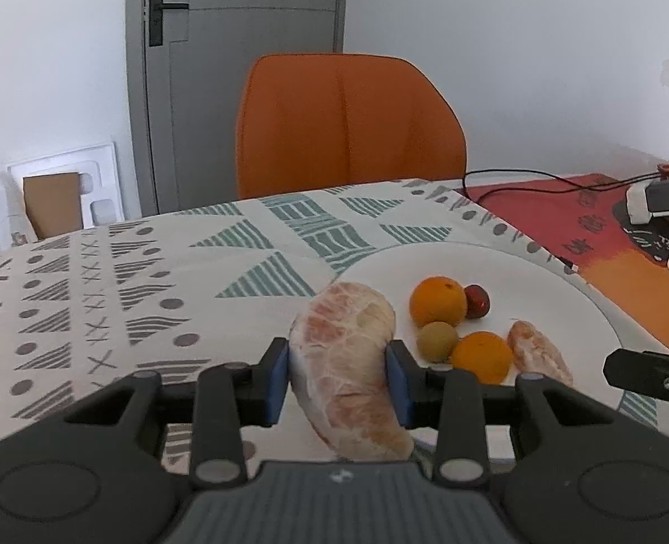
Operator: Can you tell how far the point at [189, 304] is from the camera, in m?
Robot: 0.308m
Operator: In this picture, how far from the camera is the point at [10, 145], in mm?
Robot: 1168mm
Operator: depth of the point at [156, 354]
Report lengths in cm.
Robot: 26.0cm
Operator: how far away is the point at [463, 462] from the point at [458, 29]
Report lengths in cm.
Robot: 124.5cm
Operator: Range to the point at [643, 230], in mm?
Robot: 502mm
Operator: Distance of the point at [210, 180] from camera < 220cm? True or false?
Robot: true
